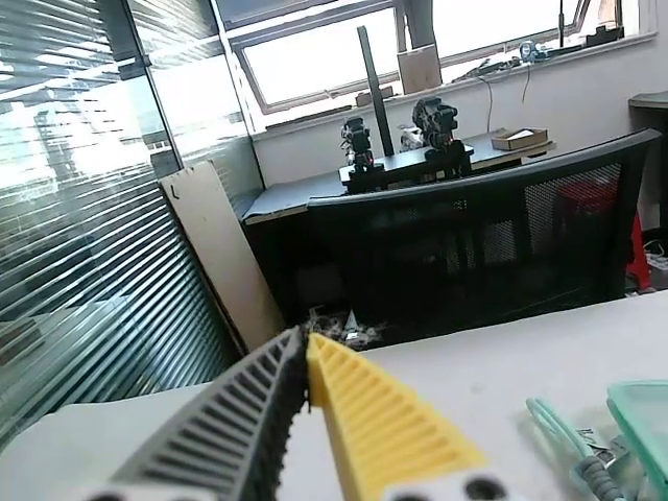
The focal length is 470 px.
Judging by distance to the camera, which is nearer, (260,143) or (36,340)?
(36,340)

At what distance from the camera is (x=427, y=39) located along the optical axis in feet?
7.056

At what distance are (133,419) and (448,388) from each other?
0.426 m

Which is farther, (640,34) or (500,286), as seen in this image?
(640,34)

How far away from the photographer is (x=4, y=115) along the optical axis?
768 millimetres

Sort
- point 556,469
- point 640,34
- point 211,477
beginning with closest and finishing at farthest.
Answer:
point 211,477, point 556,469, point 640,34

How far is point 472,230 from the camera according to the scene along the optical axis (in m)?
0.702

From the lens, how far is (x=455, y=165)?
4.528 ft

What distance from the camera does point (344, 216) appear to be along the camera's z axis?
68.2 centimetres

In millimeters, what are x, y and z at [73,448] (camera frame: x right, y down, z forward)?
(-341, 258, 616)

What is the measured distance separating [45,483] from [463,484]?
65.1 centimetres

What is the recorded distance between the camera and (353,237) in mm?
706

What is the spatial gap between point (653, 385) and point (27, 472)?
27.91 inches

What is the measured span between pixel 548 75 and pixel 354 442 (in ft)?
7.732

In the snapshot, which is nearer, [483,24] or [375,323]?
[375,323]

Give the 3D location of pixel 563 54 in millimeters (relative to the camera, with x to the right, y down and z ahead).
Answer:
(1005, -860, 2085)

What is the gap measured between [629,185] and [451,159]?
0.726 m

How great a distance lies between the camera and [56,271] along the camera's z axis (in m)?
0.809

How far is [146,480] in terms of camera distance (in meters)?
0.079

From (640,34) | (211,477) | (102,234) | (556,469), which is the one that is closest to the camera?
(211,477)

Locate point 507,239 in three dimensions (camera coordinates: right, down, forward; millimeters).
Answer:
(262, -16, 715)

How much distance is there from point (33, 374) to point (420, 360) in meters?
0.580

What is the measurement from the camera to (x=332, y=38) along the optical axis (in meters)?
2.197
